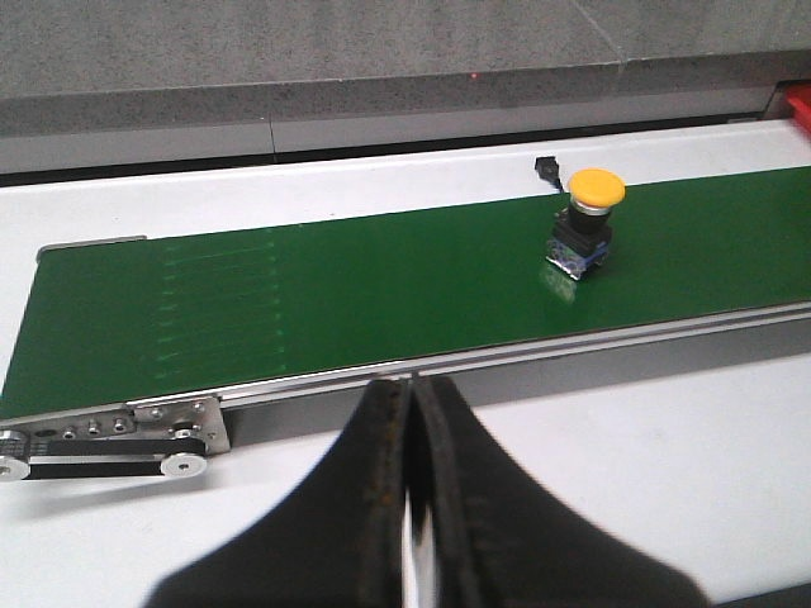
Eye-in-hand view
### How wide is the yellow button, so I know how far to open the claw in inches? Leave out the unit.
1.4

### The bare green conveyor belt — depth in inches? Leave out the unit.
16.7

